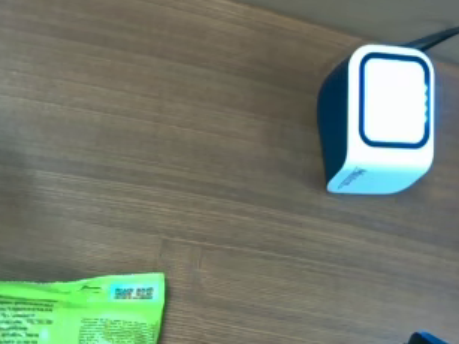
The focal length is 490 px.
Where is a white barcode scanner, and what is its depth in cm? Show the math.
Location: (376, 96)
Edge pixels: (322, 86), (434, 118)
Span in pixels = sqrt((434 - 322)^2 + (118 - 86)^2) = 116 px
Actual span ≈ 10.4 cm
Depth = focal length * actual span / span in pixels = 490 * 10.4 / 116 = 43.9 cm
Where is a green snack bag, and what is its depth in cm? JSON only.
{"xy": [71, 331], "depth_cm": 36.3}
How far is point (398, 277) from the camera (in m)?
0.461
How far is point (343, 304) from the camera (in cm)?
44.1
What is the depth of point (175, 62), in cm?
49.6
